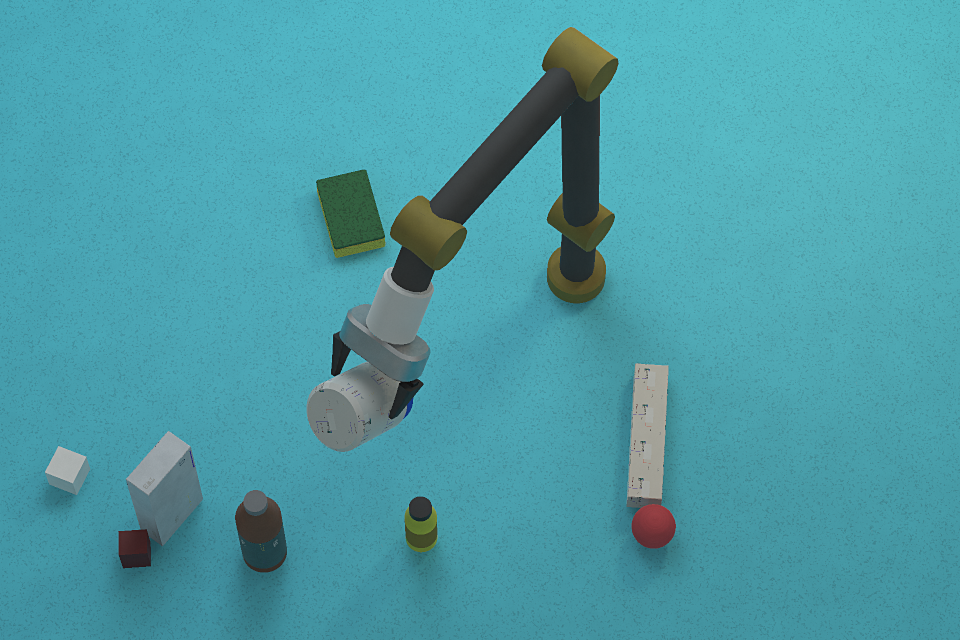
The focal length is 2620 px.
How far does the sponge at (350,213) sit from the block at (134,548)?
~0.6 m
Depth to the block at (134,548), please.
~3.4 m
Which object, pixel (449,81) or pixel (386,298), has more distance to the camera?
pixel (449,81)
Where along the depth axis is pixel (670,177), counting from the camera?
~3.7 m
From where this photo was taken, how far away is the sponge at (350,213)?
~3.7 m
Looking at this photo, what's the depth of pixel (822,343)?
~3.6 m
How far does the box at (165,488) sit from pixel (452,374)?
~0.5 m
I want to know how far the box at (165,488) is from the camera.
~3.4 m
